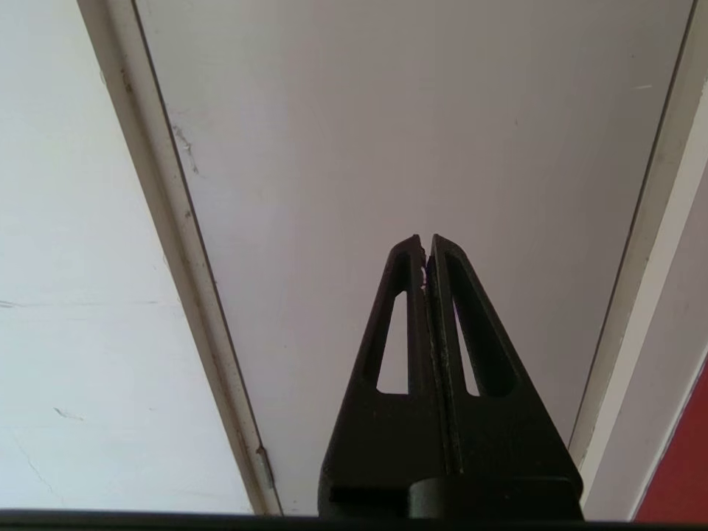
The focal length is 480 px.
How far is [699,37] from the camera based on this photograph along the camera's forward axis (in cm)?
43.6

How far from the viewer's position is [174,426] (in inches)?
29.66

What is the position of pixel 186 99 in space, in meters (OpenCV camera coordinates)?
(-0.170, -0.170, 0.503)

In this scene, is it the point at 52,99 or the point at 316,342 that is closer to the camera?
the point at 52,99

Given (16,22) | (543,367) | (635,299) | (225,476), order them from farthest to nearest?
1. (225,476)
2. (543,367)
3. (635,299)
4. (16,22)

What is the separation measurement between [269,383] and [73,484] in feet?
1.44

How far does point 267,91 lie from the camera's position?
0.49 meters

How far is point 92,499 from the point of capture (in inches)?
35.08

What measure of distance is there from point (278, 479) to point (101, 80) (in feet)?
2.29

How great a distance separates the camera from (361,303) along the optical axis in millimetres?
633

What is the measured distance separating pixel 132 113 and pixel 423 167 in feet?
1.01

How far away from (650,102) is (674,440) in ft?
1.63

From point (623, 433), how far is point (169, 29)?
0.79 meters

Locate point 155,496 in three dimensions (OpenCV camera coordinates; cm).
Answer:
(-35.1, 41.3, 86.6)

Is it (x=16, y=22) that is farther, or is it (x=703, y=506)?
(x=703, y=506)

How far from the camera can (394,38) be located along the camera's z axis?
1.504 ft

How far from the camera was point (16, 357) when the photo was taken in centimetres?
69.1

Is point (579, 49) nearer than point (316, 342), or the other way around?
point (579, 49)

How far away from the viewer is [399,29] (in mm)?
454

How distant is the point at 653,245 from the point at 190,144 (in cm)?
54.9

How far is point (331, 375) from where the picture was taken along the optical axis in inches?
27.94

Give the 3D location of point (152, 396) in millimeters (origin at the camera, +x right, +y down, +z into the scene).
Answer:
(-295, 193, 719)

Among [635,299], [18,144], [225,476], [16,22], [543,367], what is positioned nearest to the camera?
[16,22]
